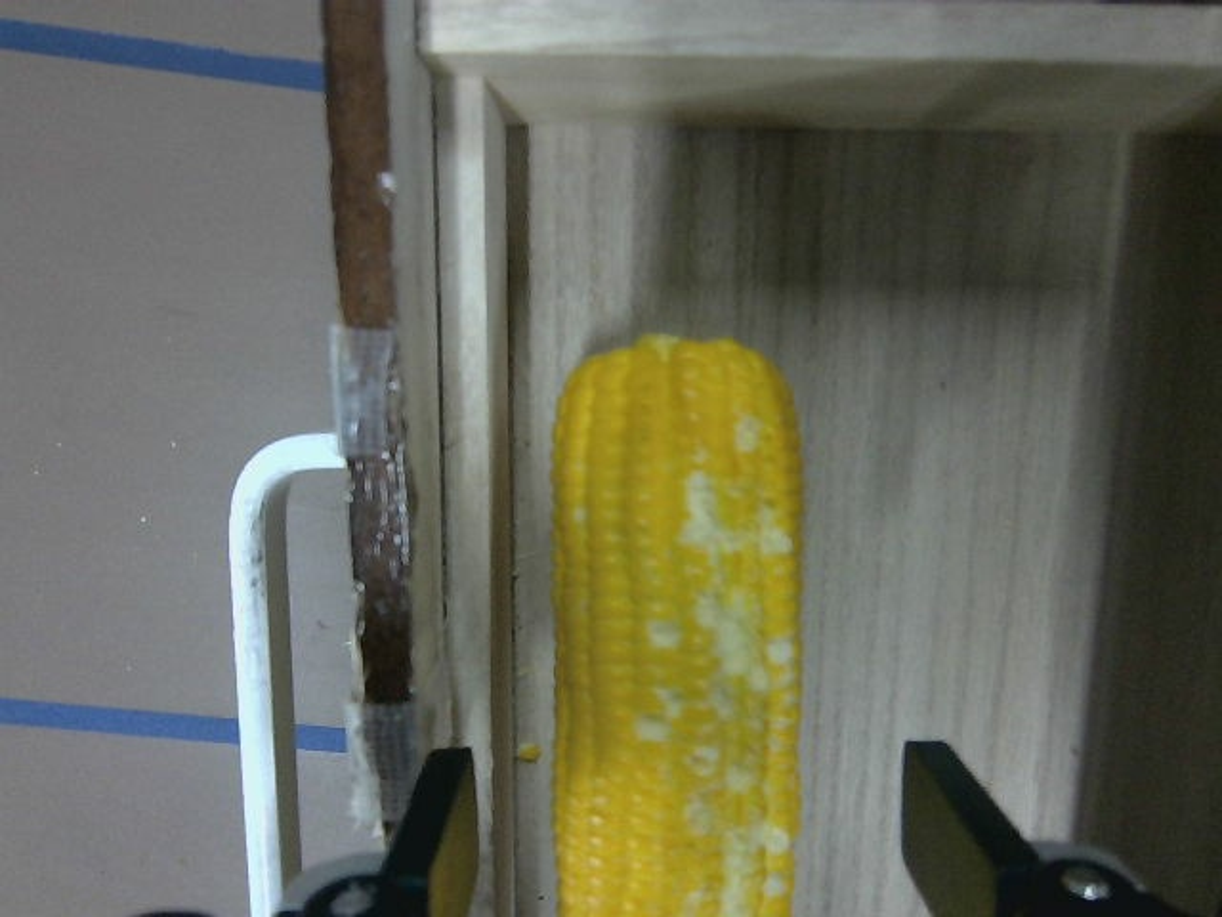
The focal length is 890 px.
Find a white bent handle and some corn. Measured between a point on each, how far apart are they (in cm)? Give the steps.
White bent handle: at (256, 511), depth ≈ 17.8 cm
Corn: at (676, 463), depth ≈ 17.0 cm
Difference across the image ≈ 8.4 cm
Depth difference = 17.8 - 17.0 = 0.8 cm
Total distance = √(difference across the image² + depth difference²) = √(8.4² + 0.8²) = 8.4 cm
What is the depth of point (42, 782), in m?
0.333
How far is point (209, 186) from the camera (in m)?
0.310
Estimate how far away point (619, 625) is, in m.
0.172
